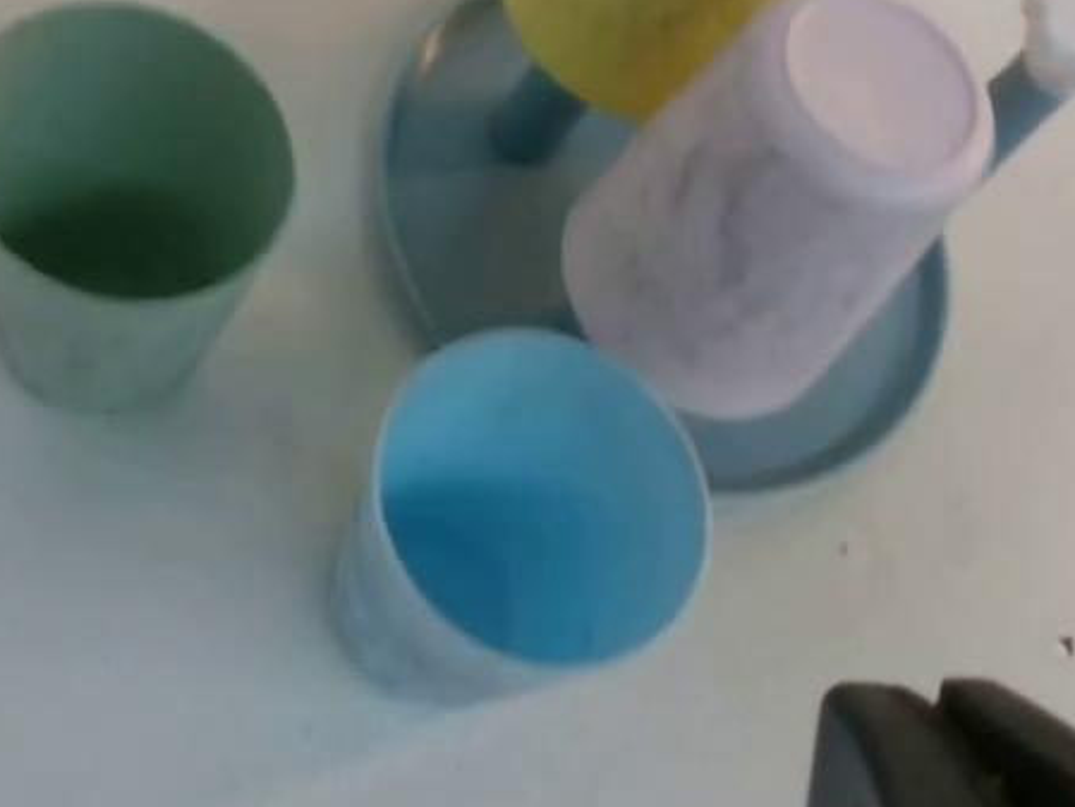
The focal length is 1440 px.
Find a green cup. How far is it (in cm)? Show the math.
Pixel: (120, 144)
Opposite edges: (100, 3), (156, 396)
Size in pixels = √((156 − 100)² + (396 − 3)²) = 397 px
Actual size ≈ 10.3 cm
Depth = focal length × actual size / size in pixels = 1440 × 10.3 / 397 = 37.4 cm
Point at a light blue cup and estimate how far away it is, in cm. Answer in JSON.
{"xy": [530, 528], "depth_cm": 39.2}
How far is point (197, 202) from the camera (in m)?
0.393
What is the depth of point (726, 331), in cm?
35.8
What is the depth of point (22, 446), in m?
0.403
